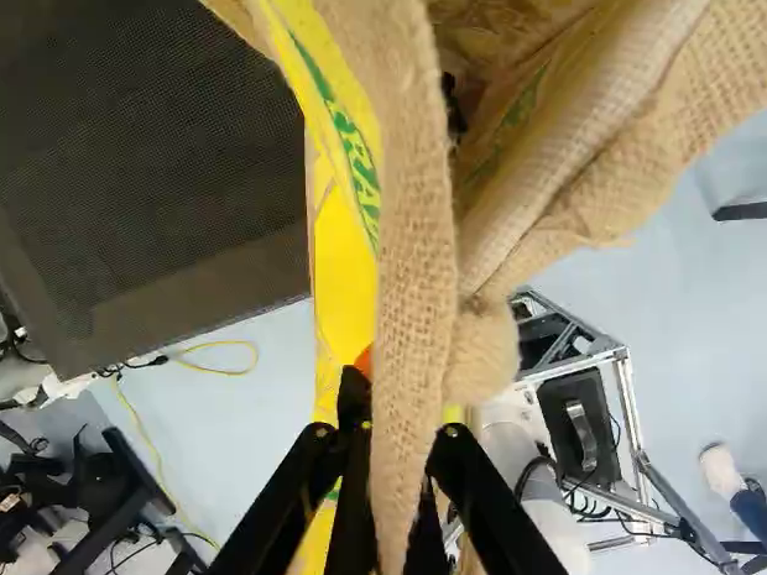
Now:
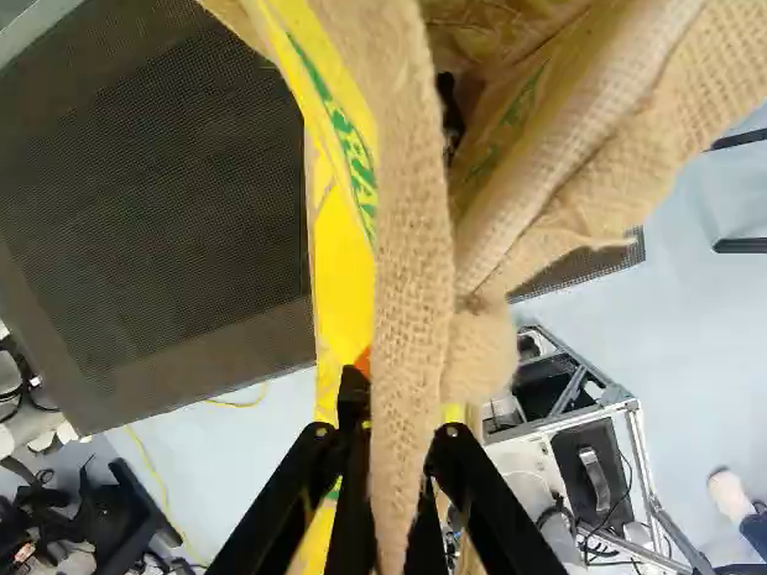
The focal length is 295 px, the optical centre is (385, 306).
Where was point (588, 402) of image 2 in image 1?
[576, 354]
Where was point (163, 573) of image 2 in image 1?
[156, 541]
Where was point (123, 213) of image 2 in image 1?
[101, 138]
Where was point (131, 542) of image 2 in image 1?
[124, 509]
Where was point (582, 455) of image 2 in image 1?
[568, 409]
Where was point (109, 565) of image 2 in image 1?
[102, 530]
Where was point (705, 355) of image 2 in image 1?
[700, 327]
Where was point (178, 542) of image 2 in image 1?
[172, 510]
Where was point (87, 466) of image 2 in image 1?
[81, 435]
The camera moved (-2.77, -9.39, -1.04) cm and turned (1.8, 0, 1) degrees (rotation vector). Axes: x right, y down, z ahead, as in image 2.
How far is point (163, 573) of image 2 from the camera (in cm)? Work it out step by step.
Same point in image 1: (156, 541)
Lens distortion: too large to triangulate
Depth ≈ 169.5 cm
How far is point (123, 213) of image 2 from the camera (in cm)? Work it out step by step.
Same point in image 1: (101, 138)
Lens distortion: too large to triangulate
Depth ≈ 47.5 cm
